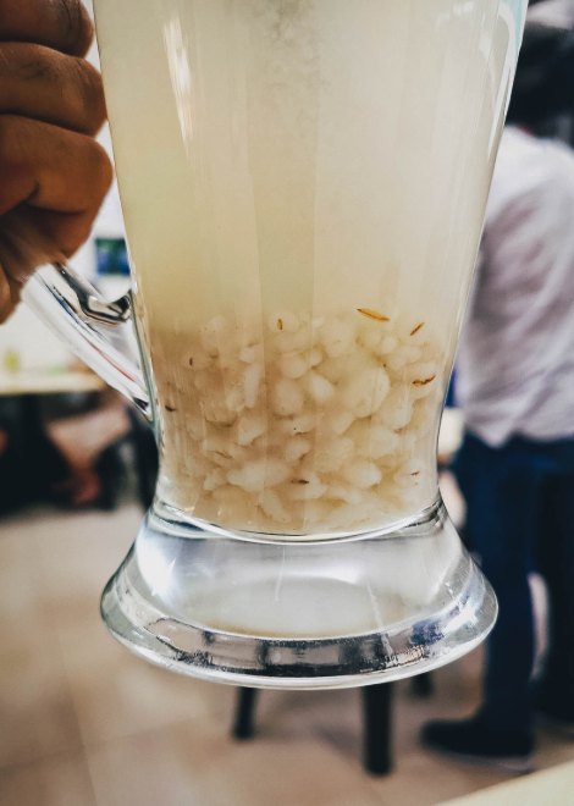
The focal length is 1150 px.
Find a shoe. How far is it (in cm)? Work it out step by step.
Position in the image: (481, 744)
Opposite edges: (421, 732), (531, 754)
Span in the image = sqrt((531 - 421)^2 + (754 - 732)^2) = 112 px
Real span: about 26.9 cm
Distance from the camera = focal length * real span / span in the image = 1150 * 26.9 / 112 = 276.2 cm
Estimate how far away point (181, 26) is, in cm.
60.7
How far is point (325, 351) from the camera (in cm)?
63.7
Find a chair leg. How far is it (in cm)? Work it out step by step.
Position in the image: (377, 728)
Opposite edges: (377, 684), (377, 774)
Span in the image = 774 - 684 = 90 px
Real span: about 21.2 cm
Distance from the camera = focal length * real span / span in the image = 1150 * 21.2 / 90 = 270.9 cm
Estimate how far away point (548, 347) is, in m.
2.291
